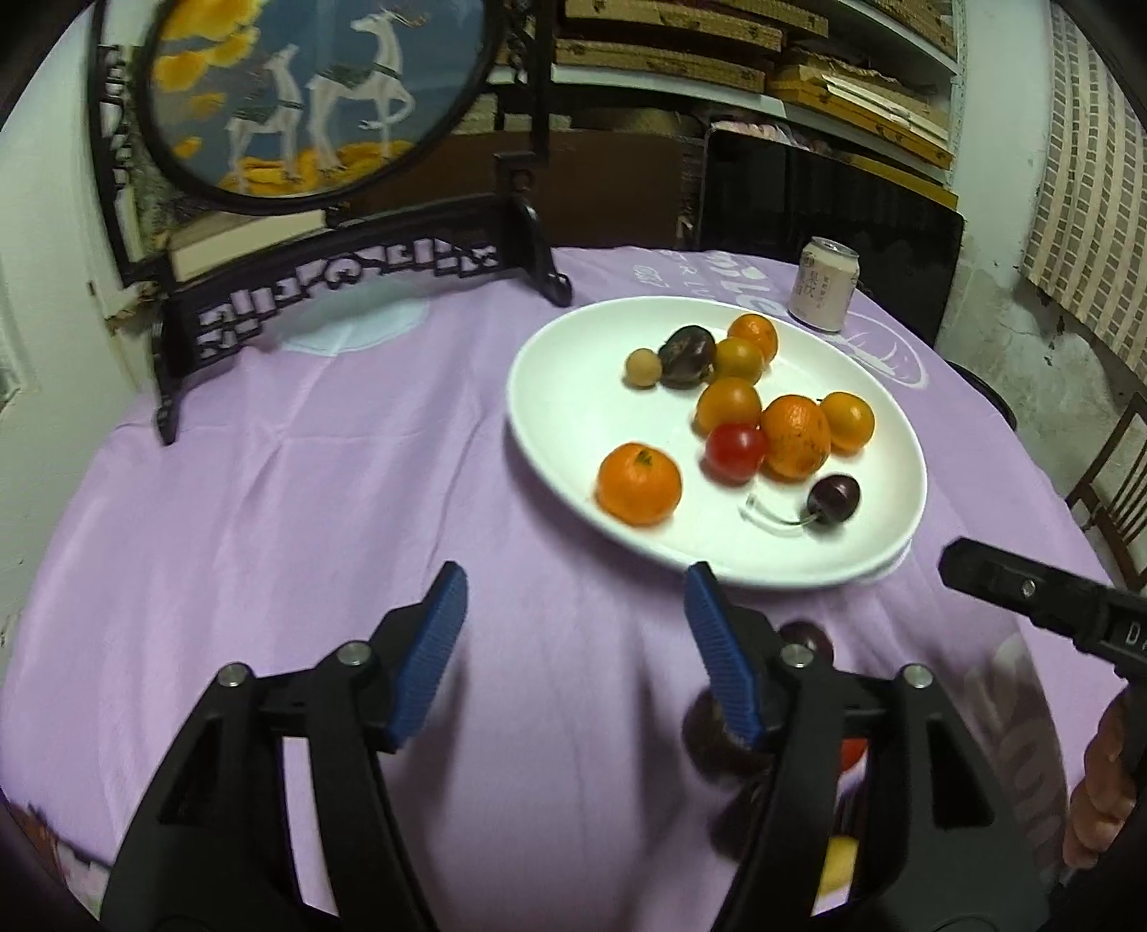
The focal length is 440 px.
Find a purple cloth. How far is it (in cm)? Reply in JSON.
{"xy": [352, 457], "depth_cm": 23.7}
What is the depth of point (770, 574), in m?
0.151
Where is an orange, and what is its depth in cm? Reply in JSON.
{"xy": [639, 480], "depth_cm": 18.7}
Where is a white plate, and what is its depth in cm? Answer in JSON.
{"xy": [571, 406], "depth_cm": 26.1}
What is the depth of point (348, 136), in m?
0.248
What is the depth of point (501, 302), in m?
0.389
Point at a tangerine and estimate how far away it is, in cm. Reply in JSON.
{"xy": [754, 328], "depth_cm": 28.9}
